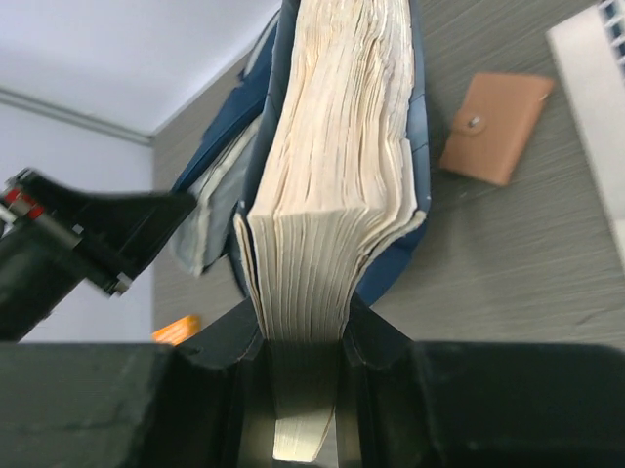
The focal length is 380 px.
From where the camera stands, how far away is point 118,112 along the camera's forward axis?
915 millimetres

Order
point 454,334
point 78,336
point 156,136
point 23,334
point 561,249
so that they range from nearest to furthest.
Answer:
point 23,334 → point 561,249 → point 454,334 → point 78,336 → point 156,136

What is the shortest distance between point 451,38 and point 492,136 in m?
0.146

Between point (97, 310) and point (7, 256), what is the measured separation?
2.201 feet

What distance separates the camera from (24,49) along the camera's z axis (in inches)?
27.62

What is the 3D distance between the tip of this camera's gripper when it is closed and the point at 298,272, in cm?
7.0

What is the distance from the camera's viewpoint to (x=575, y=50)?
0.352 meters

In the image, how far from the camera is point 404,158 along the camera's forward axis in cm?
8.5

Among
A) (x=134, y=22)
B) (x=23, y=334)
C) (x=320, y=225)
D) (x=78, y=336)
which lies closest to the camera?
(x=320, y=225)

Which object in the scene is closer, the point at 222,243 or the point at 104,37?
the point at 222,243

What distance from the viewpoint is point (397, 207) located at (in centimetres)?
7.9

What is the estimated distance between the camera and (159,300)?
0.834 metres

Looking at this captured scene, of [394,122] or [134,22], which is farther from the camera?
[134,22]

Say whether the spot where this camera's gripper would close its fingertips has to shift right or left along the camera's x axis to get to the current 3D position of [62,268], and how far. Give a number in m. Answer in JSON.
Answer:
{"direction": "left", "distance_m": 0.166}

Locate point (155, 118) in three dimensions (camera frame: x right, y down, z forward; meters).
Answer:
(-0.396, -0.288, 0.951)

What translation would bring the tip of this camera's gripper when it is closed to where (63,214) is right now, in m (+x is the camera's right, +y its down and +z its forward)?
(-0.166, -0.031, 0.106)

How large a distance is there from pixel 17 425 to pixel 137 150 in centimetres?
108.0

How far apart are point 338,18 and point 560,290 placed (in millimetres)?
340

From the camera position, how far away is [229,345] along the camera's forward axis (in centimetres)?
7.6

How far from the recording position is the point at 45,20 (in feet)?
2.128

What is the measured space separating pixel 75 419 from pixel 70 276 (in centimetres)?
27.4

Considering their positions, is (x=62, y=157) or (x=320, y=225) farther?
(x=62, y=157)

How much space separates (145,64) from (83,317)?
544 mm

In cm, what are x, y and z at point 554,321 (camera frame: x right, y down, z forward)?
(21.6, 7.9, 34.0)

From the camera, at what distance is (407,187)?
3.23 inches

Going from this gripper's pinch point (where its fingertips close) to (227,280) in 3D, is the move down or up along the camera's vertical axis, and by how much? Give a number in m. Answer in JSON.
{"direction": "down", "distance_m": 0.065}

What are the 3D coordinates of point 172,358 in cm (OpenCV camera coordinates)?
(-1.3, 1.1, 3.4)
